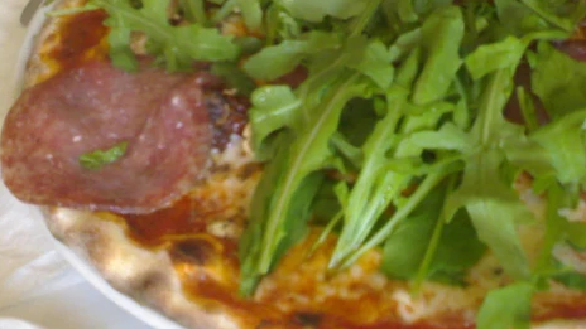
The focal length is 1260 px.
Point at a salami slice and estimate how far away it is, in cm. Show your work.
Location: (106, 126)
Edges: (0, 151), (210, 126)
Apparent span = sqrt((210 - 0)^2 + (151 - 126)^2) = 211 px
Actual span: about 8.0 cm
Depth = focal length * actual span / apparent span = 1260 * 8.0 / 211 = 47.8 cm
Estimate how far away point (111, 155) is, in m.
0.477
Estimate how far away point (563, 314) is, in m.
0.431
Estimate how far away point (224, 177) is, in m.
0.484
